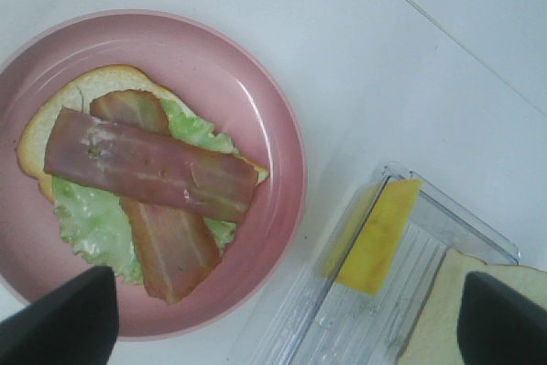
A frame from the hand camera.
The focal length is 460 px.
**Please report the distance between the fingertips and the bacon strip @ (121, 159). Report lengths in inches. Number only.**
7.6

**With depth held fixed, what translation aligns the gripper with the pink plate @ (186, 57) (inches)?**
left 2.7, up 1.6

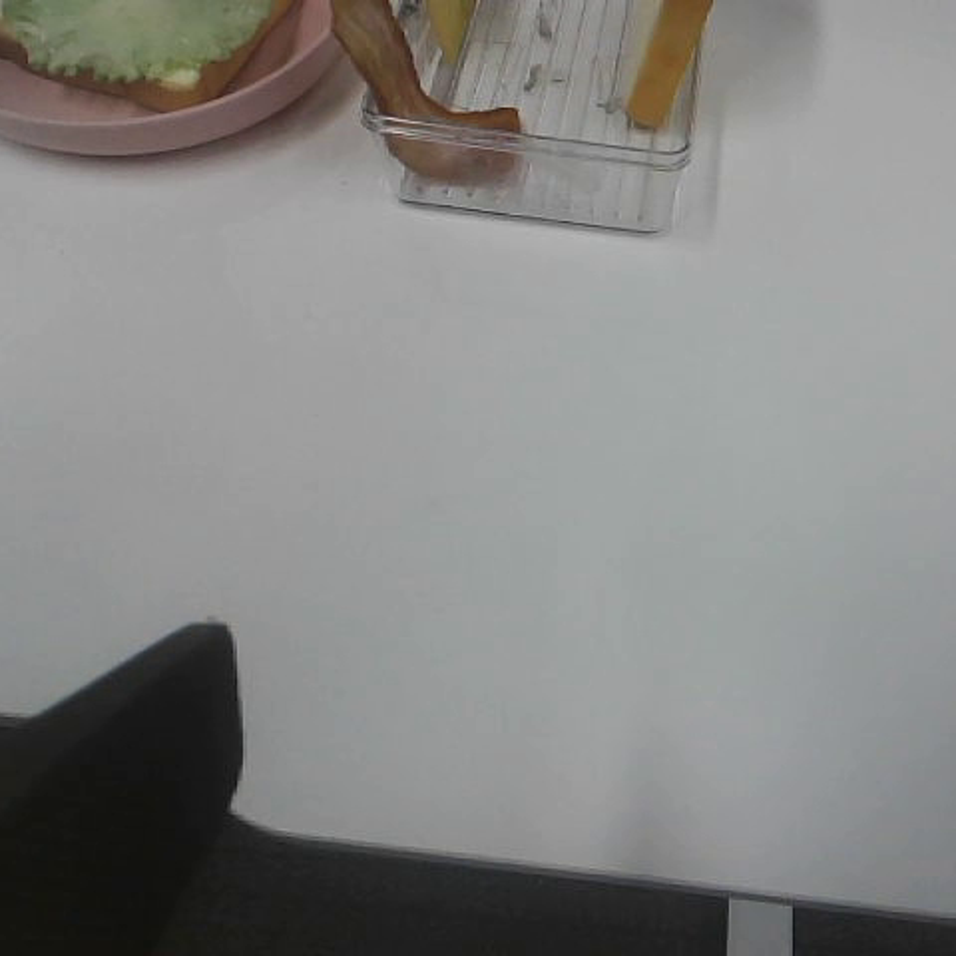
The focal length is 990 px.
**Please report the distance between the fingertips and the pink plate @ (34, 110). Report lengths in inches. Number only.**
17.4

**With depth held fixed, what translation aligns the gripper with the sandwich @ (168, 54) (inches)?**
left 7.3, up 2.9

